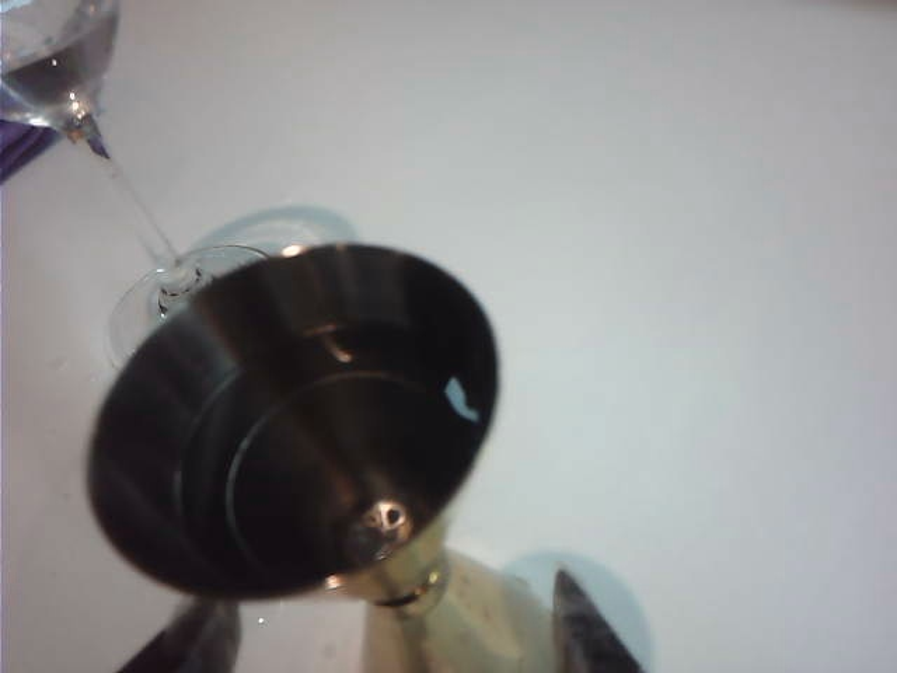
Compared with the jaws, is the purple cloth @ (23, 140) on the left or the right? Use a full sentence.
From the hand's current position, the purple cloth @ (23, 140) is to the left.
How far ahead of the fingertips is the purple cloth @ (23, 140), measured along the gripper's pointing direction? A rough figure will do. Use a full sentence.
Ignoring sideways offset, the purple cloth @ (23, 140) is ahead of the fingertips along the gripper's pointing direction by 0.30 meters.
